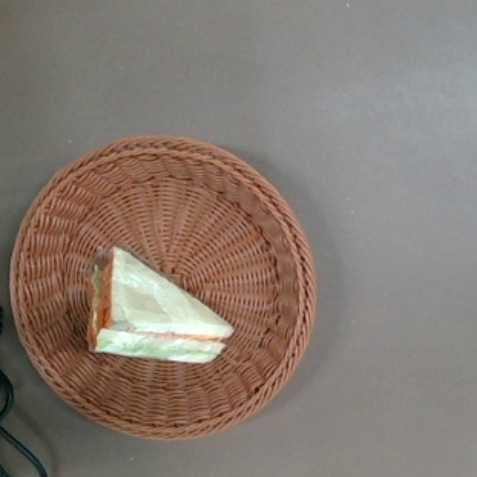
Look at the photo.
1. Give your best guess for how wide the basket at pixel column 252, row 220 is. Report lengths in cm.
Roughly 29.3 centimetres.
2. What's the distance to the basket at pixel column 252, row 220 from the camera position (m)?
Roughly 0.590 metres.
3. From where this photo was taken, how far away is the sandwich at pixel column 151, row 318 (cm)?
Roughly 52.1 centimetres.
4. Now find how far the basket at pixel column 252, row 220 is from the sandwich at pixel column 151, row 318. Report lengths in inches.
Roughly 5.7 inches.
